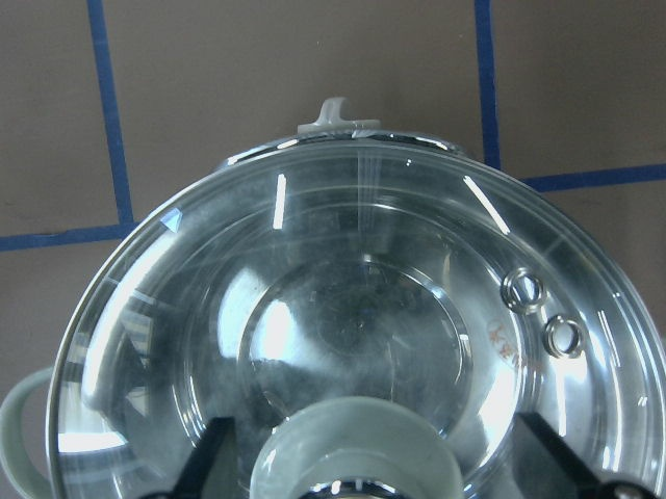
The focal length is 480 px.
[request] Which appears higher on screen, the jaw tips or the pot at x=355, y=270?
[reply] The pot at x=355, y=270
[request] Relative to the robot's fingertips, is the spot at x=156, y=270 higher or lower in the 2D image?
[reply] Higher
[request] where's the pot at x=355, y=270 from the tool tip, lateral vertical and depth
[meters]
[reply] Left by 0.001 metres; up by 0.037 metres; forward by 0.111 metres
